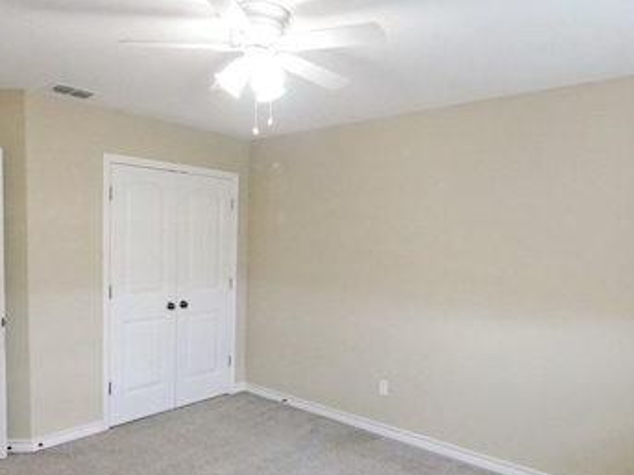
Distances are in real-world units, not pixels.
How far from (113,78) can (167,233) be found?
1468mm

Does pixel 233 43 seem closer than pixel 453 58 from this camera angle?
Yes

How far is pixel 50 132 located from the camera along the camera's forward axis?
3387mm

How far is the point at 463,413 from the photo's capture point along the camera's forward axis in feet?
11.4

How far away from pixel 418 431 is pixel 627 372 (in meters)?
1.44

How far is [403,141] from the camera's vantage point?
3.82m

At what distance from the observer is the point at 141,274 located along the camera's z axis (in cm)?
396

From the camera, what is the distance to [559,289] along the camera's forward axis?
3.12 m

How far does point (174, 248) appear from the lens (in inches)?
166

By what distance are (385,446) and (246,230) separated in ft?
7.67

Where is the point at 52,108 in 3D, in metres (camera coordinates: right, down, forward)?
(-1.83, -0.88, 3.39)

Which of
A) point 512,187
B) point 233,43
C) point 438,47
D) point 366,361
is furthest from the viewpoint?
point 366,361

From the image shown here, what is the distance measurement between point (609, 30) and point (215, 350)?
3689 mm

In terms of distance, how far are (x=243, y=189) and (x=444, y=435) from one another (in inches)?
109

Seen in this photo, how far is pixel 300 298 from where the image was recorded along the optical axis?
4.43 meters

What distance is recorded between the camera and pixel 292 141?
451 centimetres

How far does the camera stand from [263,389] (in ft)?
15.3

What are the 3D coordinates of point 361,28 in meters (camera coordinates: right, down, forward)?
(0.15, -0.74, 1.86)

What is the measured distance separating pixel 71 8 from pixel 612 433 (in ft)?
11.6

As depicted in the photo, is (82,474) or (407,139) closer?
(82,474)

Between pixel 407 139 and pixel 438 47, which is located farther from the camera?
pixel 407 139

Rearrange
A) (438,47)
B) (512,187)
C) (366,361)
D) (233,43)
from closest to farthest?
(233,43)
(438,47)
(512,187)
(366,361)

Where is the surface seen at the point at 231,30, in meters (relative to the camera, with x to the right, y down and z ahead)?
(-0.34, -0.80, 2.00)
